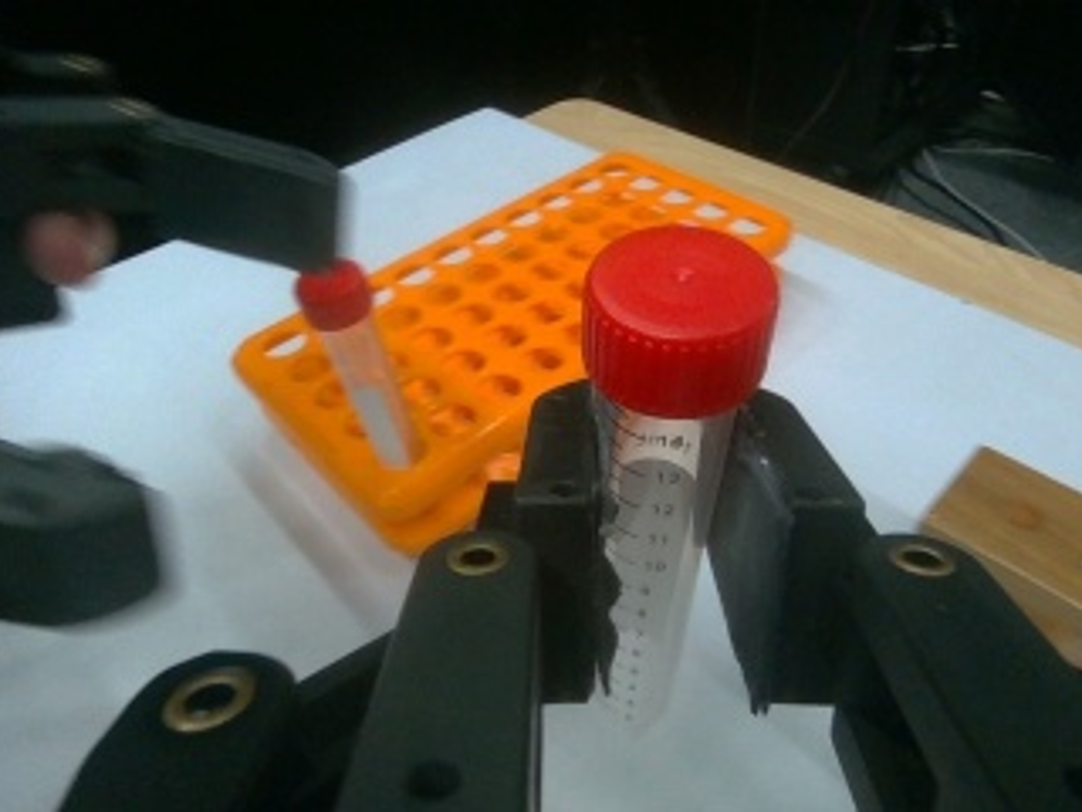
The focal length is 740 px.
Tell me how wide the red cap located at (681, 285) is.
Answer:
17 millimetres.
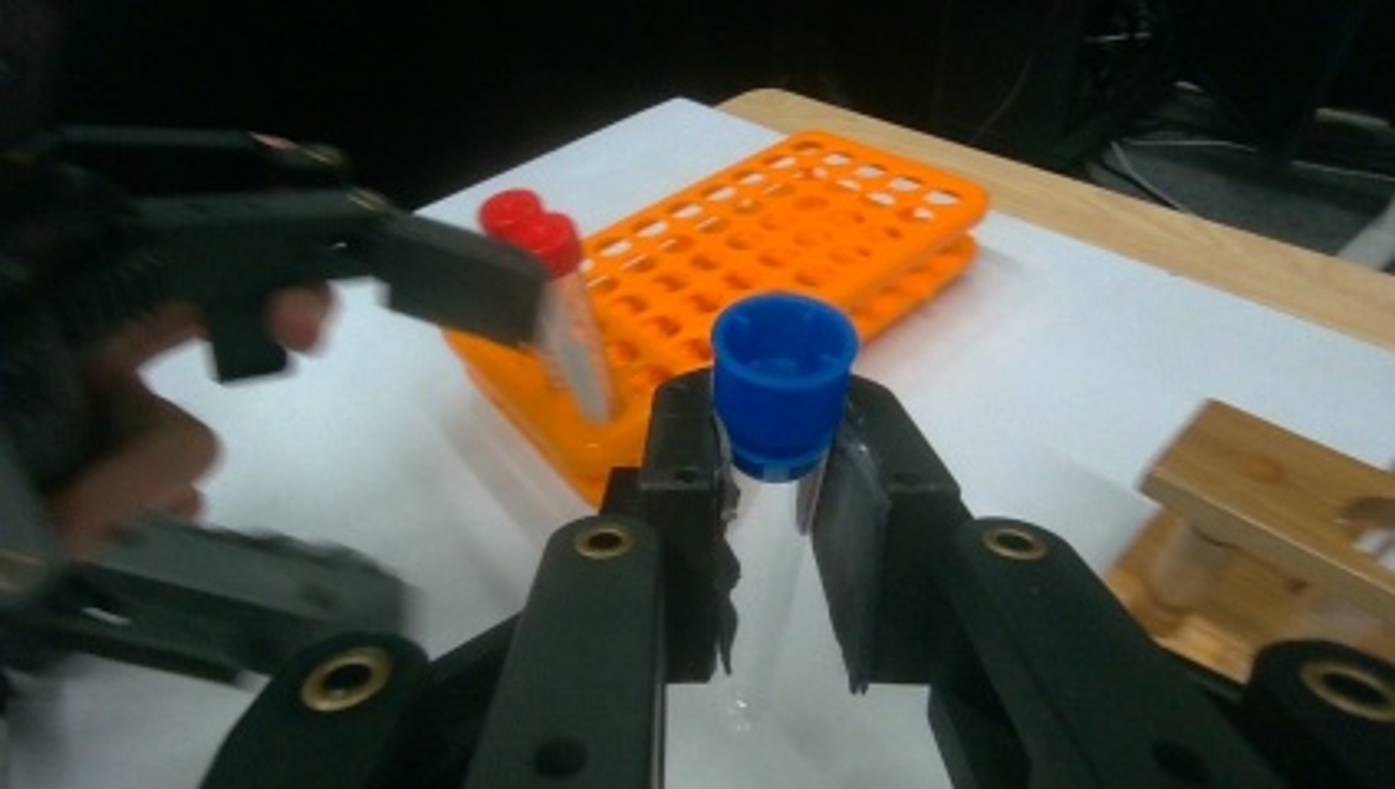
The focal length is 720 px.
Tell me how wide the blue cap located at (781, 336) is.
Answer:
14 millimetres.
